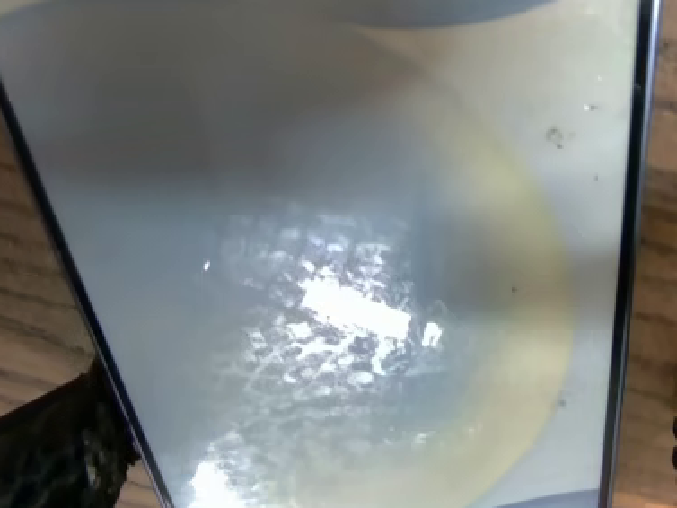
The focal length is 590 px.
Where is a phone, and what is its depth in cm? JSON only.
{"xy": [316, 60], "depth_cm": 6.9}
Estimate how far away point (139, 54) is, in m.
0.069
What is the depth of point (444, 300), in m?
0.084
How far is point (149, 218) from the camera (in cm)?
7.7
